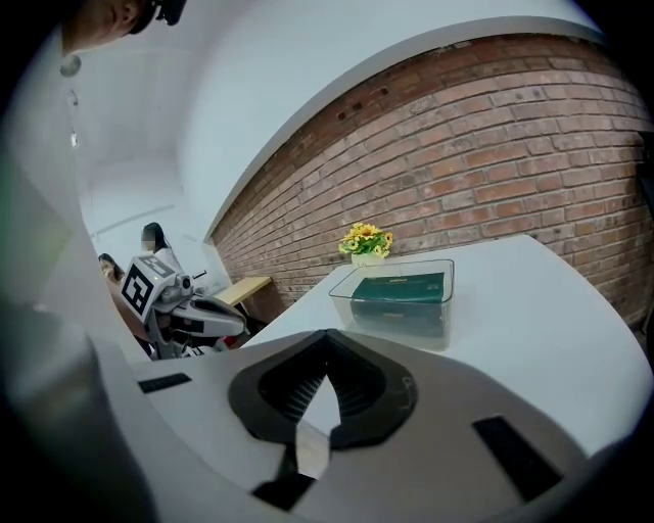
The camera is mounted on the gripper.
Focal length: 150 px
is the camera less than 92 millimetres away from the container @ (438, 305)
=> no
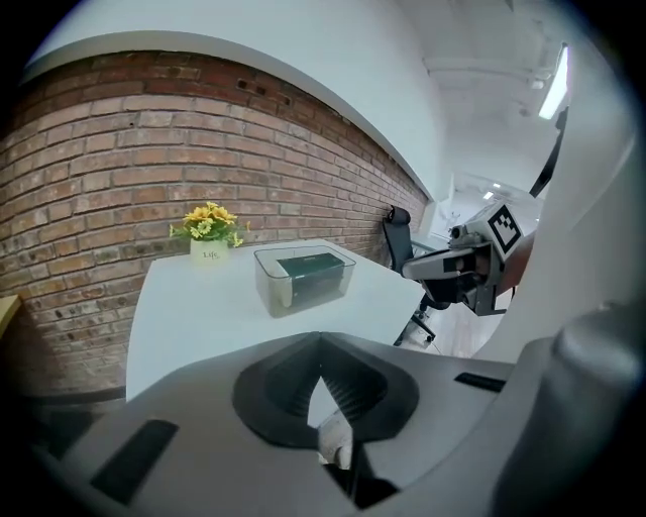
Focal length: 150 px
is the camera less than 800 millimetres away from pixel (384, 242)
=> no
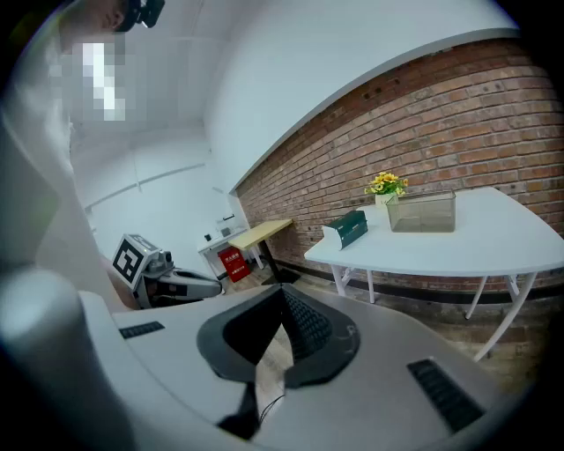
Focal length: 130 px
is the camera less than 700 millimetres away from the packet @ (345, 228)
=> yes
